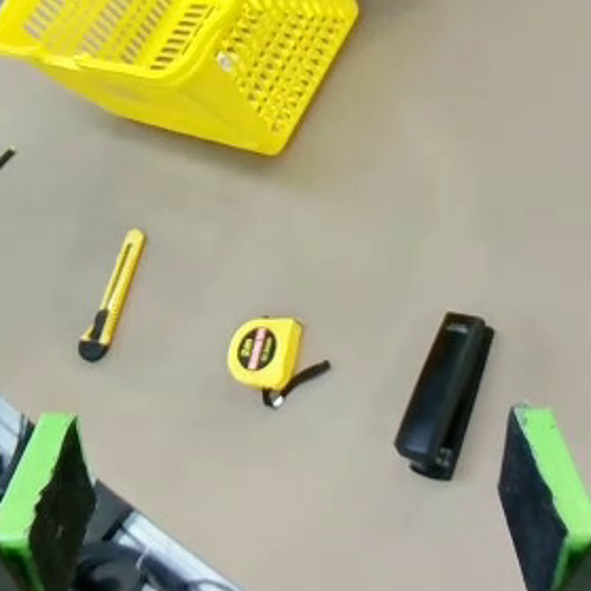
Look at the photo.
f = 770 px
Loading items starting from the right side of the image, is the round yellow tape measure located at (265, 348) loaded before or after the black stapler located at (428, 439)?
after
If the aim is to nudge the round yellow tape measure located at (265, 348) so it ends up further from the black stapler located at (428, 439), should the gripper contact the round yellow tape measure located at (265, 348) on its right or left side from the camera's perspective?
right
